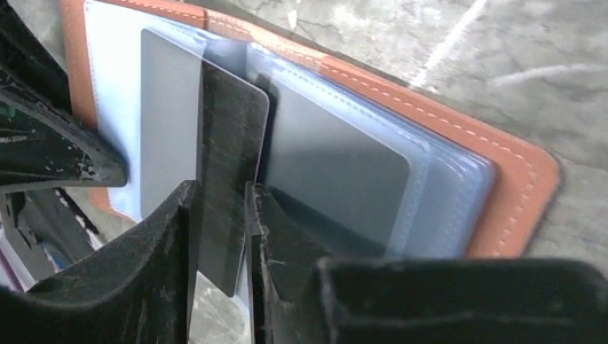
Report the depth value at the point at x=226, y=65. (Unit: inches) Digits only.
6
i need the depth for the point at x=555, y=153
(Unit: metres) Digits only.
0.10
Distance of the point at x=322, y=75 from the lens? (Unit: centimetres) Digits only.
13
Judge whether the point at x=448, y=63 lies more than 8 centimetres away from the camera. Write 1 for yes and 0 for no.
1
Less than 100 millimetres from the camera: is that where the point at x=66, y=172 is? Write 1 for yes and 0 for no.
0
